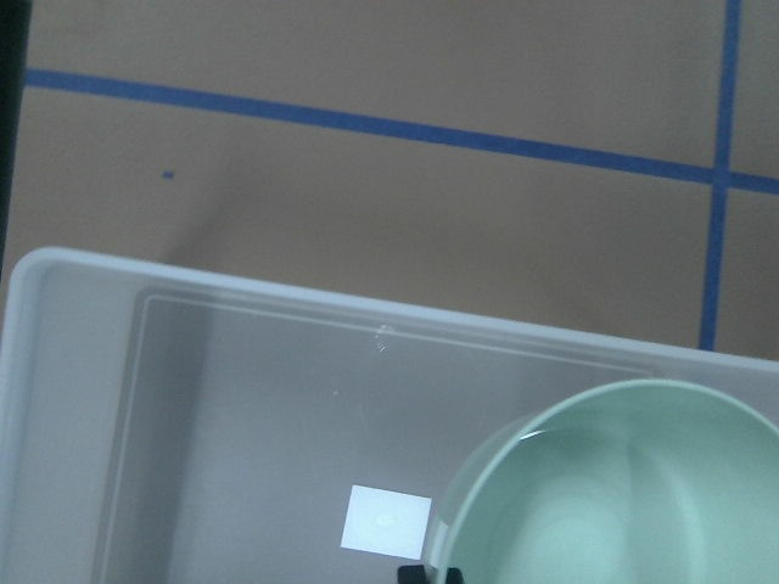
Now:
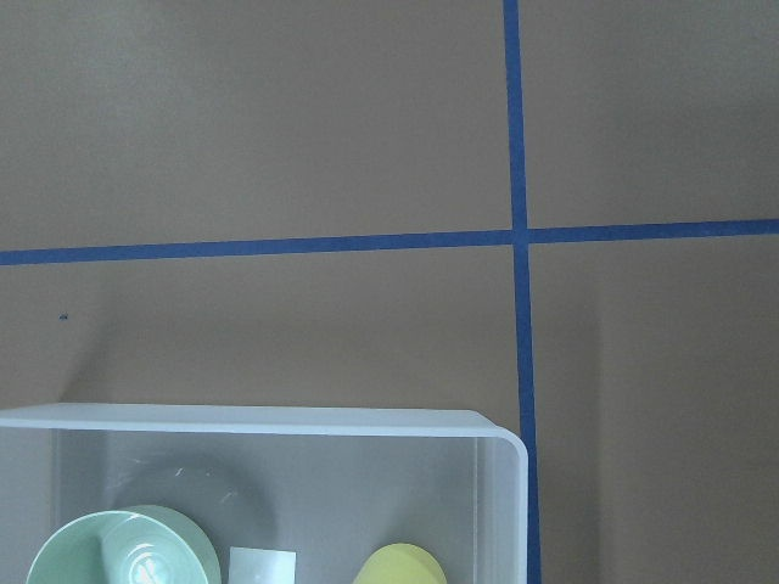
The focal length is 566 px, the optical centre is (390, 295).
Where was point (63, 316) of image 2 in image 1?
[167, 174]
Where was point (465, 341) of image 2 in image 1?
[649, 282]
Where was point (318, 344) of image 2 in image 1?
[486, 261]
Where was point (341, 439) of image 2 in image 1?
[498, 375]
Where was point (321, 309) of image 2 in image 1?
[496, 220]
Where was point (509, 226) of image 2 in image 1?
[711, 165]
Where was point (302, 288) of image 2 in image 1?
[477, 192]
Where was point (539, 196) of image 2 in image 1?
[746, 138]
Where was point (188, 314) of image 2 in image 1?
[333, 198]
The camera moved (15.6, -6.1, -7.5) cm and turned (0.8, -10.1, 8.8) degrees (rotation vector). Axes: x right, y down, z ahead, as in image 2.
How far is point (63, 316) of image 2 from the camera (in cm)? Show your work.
Match in image 1: (167, 174)
Lens distortion: small
Without the rotation = (167, 174) rotated by (-0.8, 10.1, -8.8) degrees = (262, 215)
Shift in x = 262 - 63 = 199 px
Pixels from centre = 262 - 390 = -128 px
Depth = (focal length * move right - pixels from centre * move ahead) / shift = (566 * 15.6 - (-128) * (-7.5)) / 199 = (8829.6 - 960) / 199 = 7869.6 / 199 = 39.5 cm
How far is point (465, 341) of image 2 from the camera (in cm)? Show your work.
Match in image 1: (649, 282)
Lens distortion: small
Without the rotation = (649, 282) rotated by (-0.8, 10.1, -8.8) degrees = (776, 237)
Shift in x = 776 - 465 = 311 px
Pixels from centre = 776 - 390 = 386 px
Depth = (focal length * move right - pixels from centre * move ahead) / shift = (566 * 15.6 - 386 * (-7.5)) / 311 = (8829.6 - (-2895)) / 311 = 11724.6 / 311 = 37.7 cm
